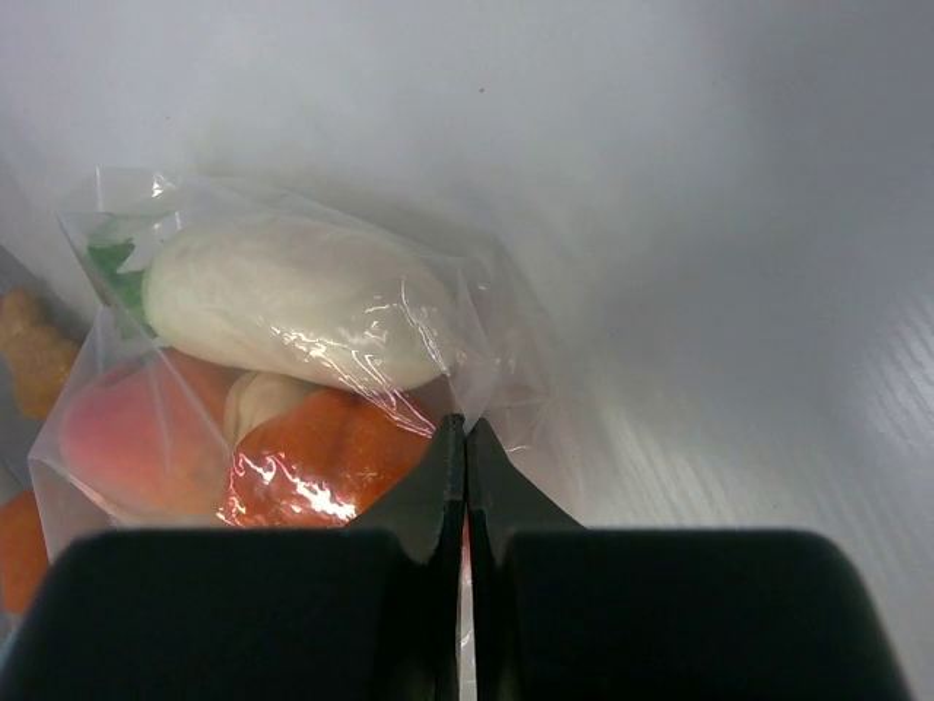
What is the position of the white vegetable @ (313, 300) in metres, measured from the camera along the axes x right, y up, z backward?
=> (-0.045, 0.016, -0.162)
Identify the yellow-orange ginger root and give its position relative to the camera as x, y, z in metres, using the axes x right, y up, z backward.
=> (-0.257, 0.000, -0.336)
